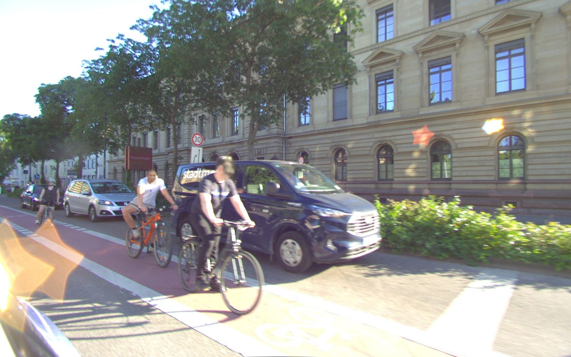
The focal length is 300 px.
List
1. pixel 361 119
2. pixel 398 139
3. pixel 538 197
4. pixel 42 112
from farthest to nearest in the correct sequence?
pixel 42 112 → pixel 361 119 → pixel 398 139 → pixel 538 197

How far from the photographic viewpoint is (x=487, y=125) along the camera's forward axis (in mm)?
16444

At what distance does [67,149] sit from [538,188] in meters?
33.3

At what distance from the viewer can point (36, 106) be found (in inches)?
950

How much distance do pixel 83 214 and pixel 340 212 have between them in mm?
11674

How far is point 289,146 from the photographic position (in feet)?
83.6

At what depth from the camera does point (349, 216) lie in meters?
4.69

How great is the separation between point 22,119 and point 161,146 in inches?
633

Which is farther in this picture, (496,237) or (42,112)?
(42,112)

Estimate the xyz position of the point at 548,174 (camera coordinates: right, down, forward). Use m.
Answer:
(13.31, -0.14, 14.77)

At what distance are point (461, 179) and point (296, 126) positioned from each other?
13.0 meters

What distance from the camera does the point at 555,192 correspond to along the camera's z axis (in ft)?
47.5

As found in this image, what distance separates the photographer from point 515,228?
5361 millimetres

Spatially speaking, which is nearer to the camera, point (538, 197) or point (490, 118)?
point (538, 197)

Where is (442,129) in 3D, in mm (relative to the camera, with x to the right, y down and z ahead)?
(9688, -2806, 17865)

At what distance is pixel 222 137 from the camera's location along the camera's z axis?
100 ft

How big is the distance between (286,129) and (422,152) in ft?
37.6

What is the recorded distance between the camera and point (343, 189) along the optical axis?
6164 millimetres

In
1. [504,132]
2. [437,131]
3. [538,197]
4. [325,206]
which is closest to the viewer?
[325,206]

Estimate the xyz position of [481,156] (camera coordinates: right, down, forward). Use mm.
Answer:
(11221, -1158, 16568)

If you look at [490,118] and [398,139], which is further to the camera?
[398,139]

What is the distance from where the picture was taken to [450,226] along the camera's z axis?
5966mm

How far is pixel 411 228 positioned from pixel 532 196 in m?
13.1
